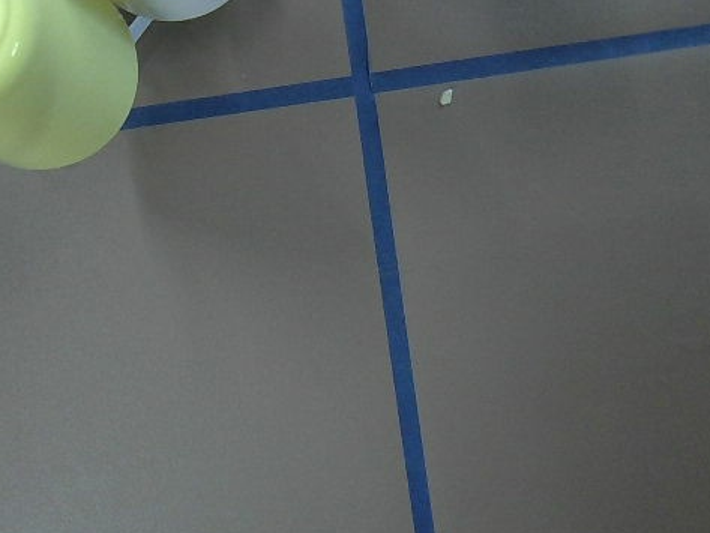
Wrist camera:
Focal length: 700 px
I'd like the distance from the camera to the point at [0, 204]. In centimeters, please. 33.6 centimeters
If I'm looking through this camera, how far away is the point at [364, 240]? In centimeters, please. 34.6 centimeters
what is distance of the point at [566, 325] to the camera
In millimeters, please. 354 millimeters
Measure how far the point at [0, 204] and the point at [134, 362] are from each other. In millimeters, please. 102 millimeters
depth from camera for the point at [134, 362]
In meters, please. 0.344 meters
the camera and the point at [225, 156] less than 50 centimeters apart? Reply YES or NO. YES
